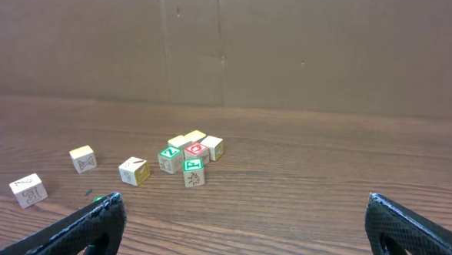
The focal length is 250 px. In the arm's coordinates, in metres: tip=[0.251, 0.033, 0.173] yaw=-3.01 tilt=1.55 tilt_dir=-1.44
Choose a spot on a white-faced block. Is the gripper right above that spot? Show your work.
White-faced block: at (28, 188)
Spot straight below the gripper: below the image
Offset right in the image ≈ -0.301 m
Offset up in the image ≈ 0.188 m
Image right, in the arm's axes = (cos(yaw), sin(yaw)) = (cos(-3.01), sin(-3.01)) = (-0.991, -0.131)
Image up, in the arm's axes = (-sin(yaw), cos(yaw)) = (0.131, -0.991)
Move = offset right * image right + offset up * image up = -0.301 * (-0.991, -0.131) + 0.188 * (0.131, -0.991) = (0.323, -0.147) m
New position = tip + move = (0.251, 0.033) + (0.323, -0.147) = (0.574, -0.114) m
Length of the move = sqrt(0.323^2 + (-0.147)^2) = 0.355 m
Lined up (within 0.02 m)? 0.355 >= 0.02, so no
